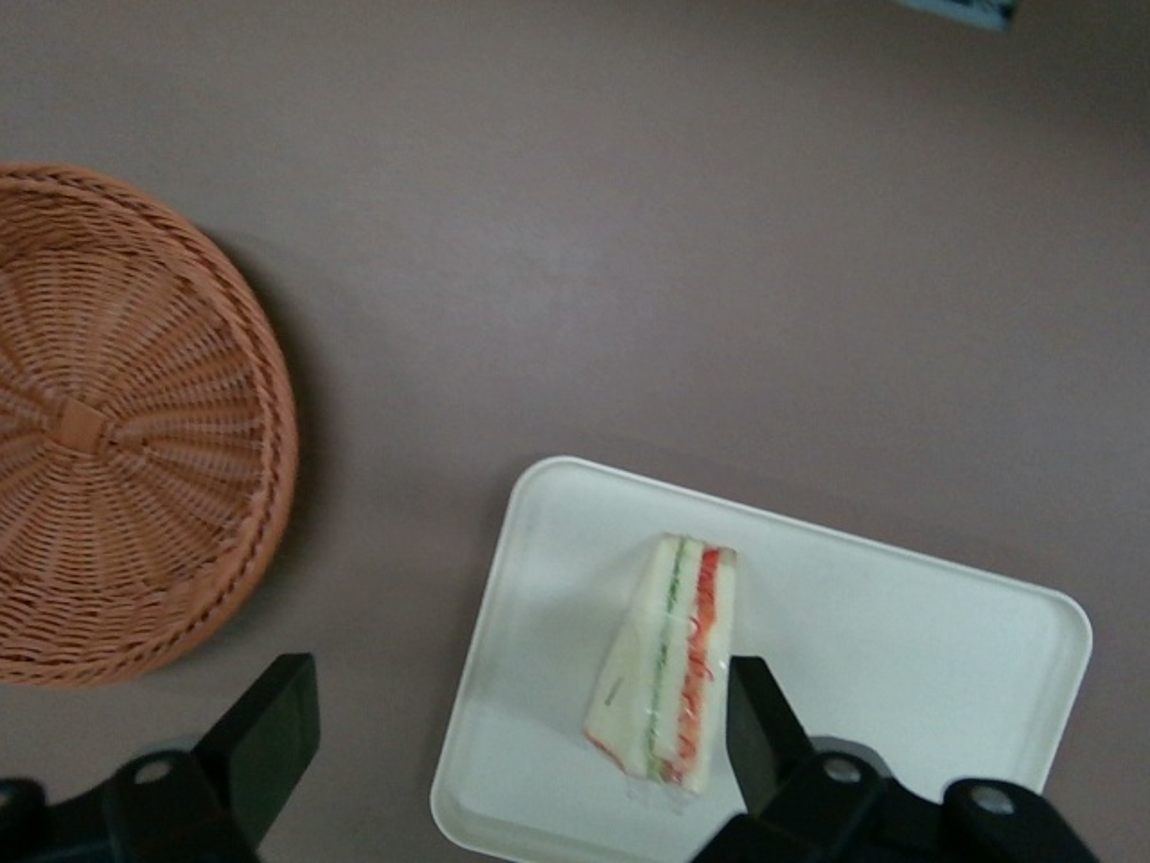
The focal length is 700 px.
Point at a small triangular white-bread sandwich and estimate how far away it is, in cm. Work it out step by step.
Position in the image: (671, 662)
Edges: (638, 778), (700, 541)
Apparent span = sqrt((700 - 638)**2 + (778 - 541)**2) = 245 px
Actual span ~ 14.5 cm
Distance from the camera = focal length * actual span / apparent span = 700 * 14.5 / 245 = 41.4 cm
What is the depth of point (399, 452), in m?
0.44
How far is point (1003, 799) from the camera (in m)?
0.09
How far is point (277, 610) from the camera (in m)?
0.45
